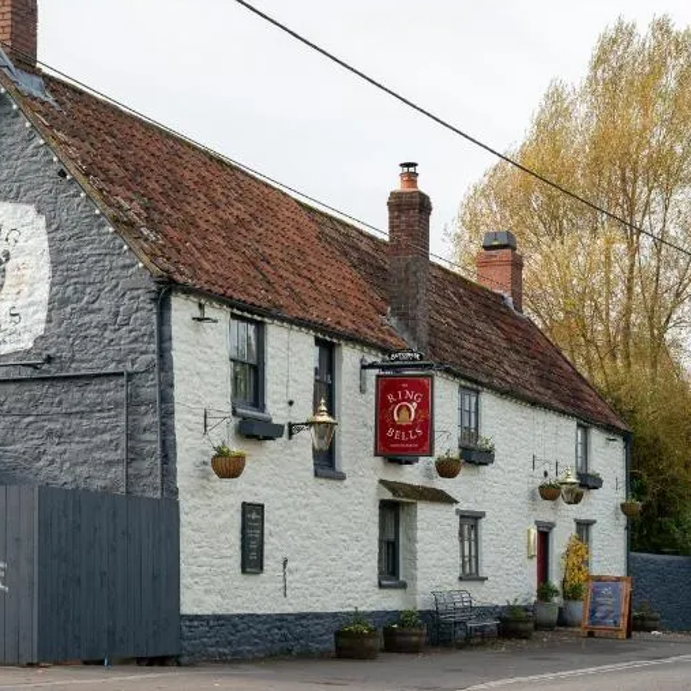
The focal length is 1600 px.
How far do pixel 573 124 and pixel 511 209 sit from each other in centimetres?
288

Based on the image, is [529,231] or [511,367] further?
[529,231]

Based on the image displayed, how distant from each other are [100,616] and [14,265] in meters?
5.78

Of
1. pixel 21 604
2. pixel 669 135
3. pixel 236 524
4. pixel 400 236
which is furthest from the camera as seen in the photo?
pixel 669 135

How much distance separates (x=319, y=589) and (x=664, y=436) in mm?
18671

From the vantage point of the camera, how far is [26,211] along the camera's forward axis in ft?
76.3

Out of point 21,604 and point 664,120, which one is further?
point 664,120

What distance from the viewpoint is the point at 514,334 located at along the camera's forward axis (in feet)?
122

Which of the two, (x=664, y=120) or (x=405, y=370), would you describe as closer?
(x=405, y=370)

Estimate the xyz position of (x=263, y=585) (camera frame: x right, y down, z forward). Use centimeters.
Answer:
(-121, 354, 2360)

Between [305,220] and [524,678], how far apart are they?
1141 centimetres

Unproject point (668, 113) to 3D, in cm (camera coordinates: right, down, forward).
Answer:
(870, -624, 4317)

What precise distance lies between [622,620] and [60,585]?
15.1 meters

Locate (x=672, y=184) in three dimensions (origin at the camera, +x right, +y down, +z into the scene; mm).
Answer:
(8737, -4295, 42820)

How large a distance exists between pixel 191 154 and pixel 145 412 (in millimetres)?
6784

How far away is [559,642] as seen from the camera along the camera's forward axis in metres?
30.0

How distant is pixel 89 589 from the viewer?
20125mm

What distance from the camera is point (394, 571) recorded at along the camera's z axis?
28190 mm

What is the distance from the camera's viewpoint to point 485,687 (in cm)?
1918

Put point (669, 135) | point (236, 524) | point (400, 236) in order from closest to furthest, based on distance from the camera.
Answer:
point (236, 524) < point (400, 236) < point (669, 135)

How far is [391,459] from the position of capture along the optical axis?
90.5ft

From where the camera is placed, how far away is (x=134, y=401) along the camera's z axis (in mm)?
22231

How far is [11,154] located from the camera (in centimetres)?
2338
